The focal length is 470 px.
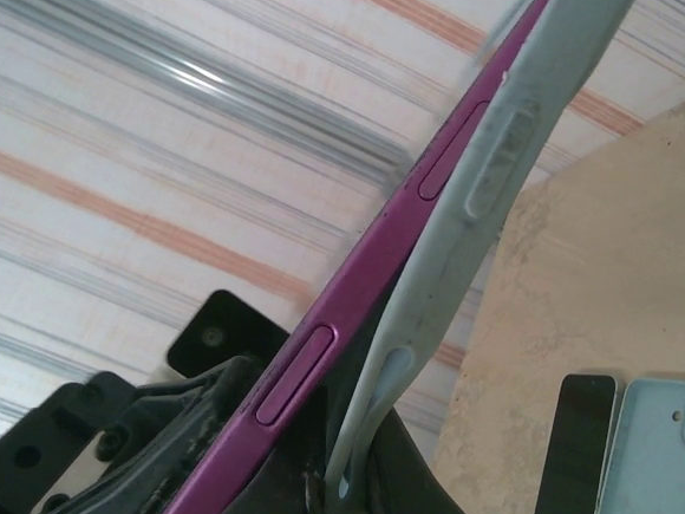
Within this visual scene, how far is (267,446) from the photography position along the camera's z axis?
0.252ft

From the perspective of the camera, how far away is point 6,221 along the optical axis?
65.2 cm

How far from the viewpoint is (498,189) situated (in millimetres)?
68

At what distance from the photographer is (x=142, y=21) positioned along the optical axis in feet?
2.262

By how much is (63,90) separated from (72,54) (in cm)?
6.1

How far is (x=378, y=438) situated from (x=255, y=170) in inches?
27.63

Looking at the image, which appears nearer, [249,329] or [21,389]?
[249,329]

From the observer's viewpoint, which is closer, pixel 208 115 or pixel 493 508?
pixel 493 508

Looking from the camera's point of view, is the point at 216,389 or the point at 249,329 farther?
the point at 249,329

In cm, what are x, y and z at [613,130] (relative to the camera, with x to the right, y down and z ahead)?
(31.7, -14.8, 53.9)

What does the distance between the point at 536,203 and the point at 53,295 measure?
700mm

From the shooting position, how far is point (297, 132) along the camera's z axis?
75.7cm

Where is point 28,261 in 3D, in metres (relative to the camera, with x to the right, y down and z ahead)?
(-0.441, 0.007, 0.649)

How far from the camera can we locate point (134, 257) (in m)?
0.681

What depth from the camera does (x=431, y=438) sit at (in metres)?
0.721

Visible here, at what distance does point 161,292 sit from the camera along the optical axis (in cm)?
68.0

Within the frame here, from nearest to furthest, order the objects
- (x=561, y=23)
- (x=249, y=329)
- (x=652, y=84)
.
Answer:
(x=561, y=23) < (x=249, y=329) < (x=652, y=84)

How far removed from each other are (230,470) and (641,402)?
0.390 m

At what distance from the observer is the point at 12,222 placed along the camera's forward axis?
2.144ft

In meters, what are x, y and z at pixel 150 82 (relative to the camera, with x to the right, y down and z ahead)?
(-0.304, -0.277, 0.730)

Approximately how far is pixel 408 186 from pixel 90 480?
4.88 inches

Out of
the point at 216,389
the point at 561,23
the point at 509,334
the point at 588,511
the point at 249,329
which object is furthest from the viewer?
the point at 509,334

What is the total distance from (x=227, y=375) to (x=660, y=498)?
13.86 inches
